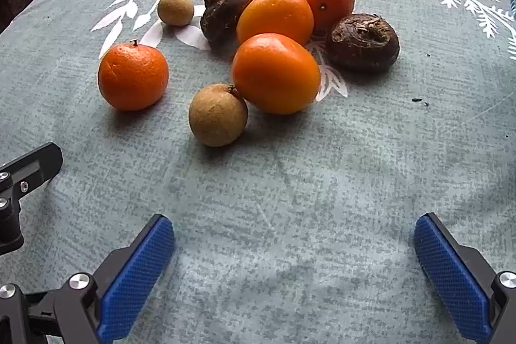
Would the small kiwi-coloured fruit @ (216, 111) go between two walls 14 millimeters apart? -> no
distance from camera to the tangerine @ (133, 76)? Measure in millimetres. -> 131 millimeters
Looking at the picture, what's the actual width of the big orange @ (276, 74)? Measure in millimetres. -> 40 millimeters
